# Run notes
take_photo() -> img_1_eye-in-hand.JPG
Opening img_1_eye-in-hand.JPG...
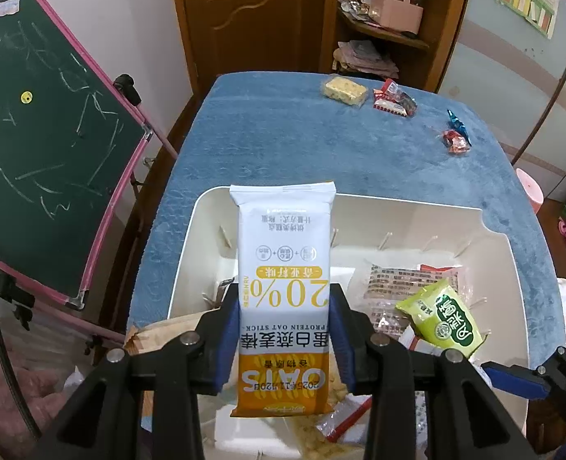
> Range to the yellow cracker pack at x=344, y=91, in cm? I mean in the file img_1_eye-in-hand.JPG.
About 41.3 cm.
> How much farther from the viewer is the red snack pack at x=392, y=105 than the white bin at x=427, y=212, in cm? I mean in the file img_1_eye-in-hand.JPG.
About 20.0 cm.
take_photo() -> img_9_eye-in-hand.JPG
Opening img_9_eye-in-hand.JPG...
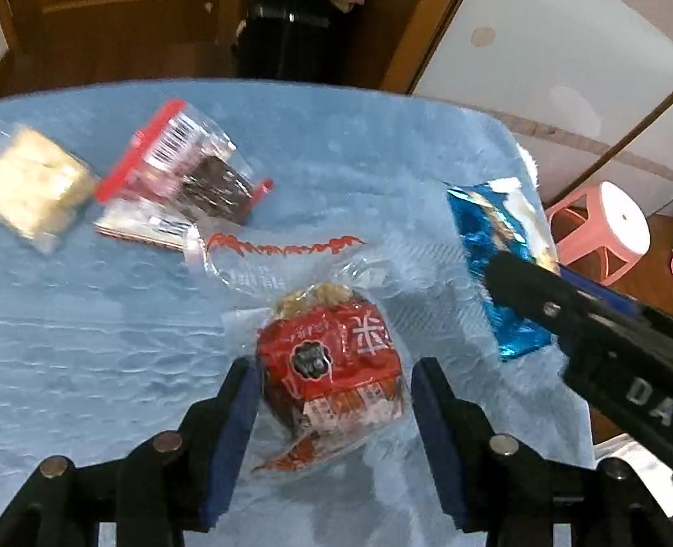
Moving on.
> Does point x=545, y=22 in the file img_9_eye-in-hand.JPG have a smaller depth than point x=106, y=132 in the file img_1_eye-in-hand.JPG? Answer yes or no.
No.
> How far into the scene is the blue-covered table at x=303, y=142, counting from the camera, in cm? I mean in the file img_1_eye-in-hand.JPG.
About 36.8 cm.
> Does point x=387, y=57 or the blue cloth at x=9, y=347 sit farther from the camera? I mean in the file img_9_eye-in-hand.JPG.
Point x=387, y=57.
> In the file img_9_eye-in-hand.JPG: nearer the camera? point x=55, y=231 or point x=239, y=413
Point x=239, y=413.
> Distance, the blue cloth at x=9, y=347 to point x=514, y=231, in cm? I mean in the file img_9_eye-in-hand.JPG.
About 27.2 cm.
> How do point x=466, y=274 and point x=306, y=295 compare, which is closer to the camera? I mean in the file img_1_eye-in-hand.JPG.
Point x=306, y=295.
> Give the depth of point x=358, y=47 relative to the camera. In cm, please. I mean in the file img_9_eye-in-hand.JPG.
About 82.2 cm.
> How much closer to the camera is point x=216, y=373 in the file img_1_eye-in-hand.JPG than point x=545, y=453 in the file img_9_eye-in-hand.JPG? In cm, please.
16.3 cm.
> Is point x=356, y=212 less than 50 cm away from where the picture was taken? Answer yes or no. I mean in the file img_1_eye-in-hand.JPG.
Yes.
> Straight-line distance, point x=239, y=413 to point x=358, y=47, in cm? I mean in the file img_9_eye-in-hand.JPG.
About 92.5 cm.
